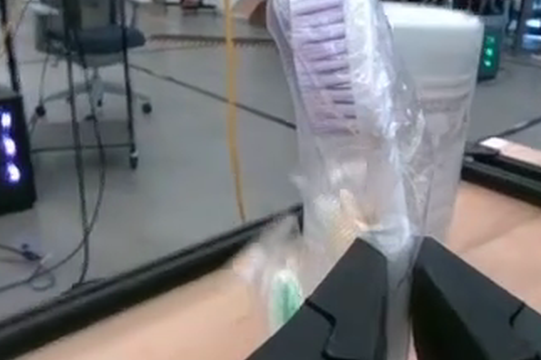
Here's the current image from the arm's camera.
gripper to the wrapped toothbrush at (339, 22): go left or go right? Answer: left
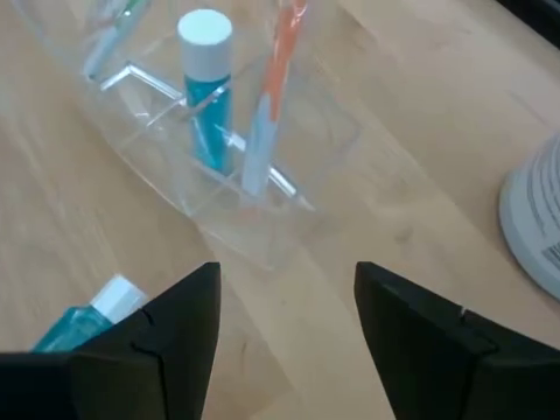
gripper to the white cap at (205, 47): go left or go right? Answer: left
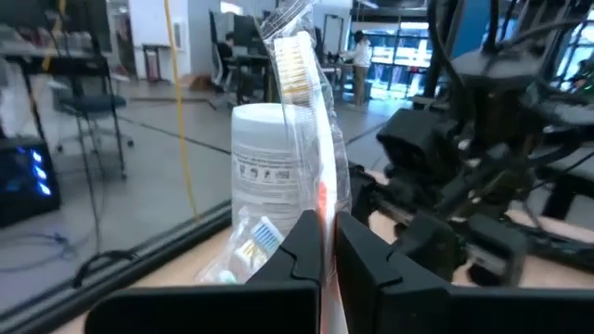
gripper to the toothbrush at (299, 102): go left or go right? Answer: left
